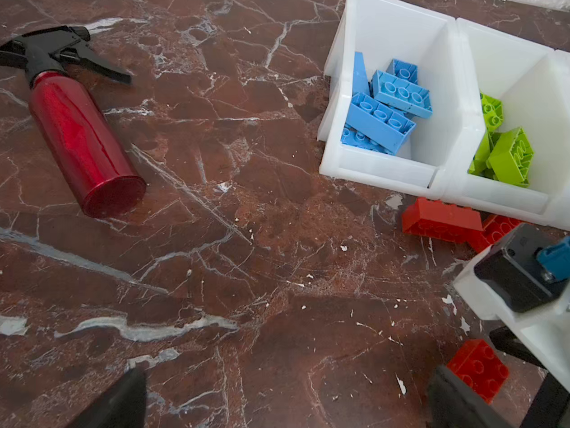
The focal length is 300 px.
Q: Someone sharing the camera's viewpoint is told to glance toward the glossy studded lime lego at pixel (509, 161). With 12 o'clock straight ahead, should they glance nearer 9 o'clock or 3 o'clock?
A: 3 o'clock
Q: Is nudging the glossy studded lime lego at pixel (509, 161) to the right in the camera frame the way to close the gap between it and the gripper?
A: no
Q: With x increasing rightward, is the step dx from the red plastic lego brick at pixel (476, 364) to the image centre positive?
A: no
